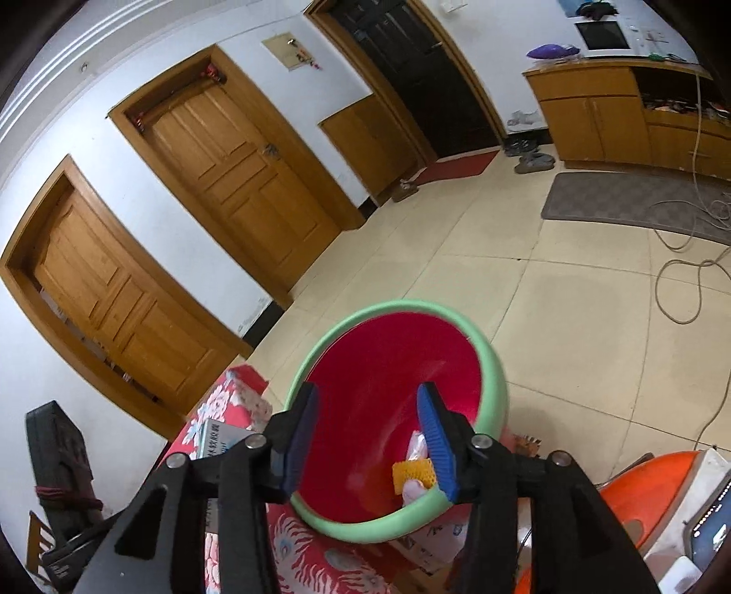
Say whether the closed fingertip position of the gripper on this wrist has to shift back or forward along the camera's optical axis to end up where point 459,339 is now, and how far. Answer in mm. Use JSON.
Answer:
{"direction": "forward", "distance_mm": 132}

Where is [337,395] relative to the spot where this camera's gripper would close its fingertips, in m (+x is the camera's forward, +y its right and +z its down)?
(0.224, -0.039, 0.063)

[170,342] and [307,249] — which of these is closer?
[170,342]

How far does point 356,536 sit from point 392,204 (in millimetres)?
2262

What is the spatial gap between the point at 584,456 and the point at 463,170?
6.617ft

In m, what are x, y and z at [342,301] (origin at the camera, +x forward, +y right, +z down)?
(1.556, -0.130, -0.091)

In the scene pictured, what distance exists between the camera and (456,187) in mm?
1713

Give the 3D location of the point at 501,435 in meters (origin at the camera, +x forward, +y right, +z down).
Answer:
(0.171, 0.096, 0.084)

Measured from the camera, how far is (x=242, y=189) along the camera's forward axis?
180.1 centimetres

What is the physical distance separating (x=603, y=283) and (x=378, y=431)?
830mm

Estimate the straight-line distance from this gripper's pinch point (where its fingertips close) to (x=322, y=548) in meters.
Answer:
0.151

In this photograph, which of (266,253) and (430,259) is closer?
(430,259)

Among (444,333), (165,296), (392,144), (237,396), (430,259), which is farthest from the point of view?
(392,144)

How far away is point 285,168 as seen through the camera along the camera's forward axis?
6.501ft

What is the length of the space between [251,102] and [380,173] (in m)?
1.245

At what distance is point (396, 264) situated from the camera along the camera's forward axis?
1.482 meters

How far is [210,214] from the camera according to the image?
5.189 ft

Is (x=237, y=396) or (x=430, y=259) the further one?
(x=430, y=259)

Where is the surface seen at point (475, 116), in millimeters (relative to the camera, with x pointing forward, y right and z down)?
(1713, 885, -1626)

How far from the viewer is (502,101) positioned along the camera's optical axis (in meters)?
1.371

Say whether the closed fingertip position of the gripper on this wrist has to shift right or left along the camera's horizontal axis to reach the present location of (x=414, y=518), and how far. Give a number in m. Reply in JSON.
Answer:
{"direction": "right", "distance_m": 0.029}

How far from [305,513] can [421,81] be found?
2697mm

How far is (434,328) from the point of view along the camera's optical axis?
29.3 centimetres

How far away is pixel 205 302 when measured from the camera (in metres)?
1.607

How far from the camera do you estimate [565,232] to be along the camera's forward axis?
2.872 feet

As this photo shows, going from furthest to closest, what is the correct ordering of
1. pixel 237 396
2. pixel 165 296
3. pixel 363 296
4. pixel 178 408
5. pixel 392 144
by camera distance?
pixel 392 144, pixel 178 408, pixel 165 296, pixel 363 296, pixel 237 396

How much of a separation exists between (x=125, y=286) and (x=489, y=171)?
2655 millimetres
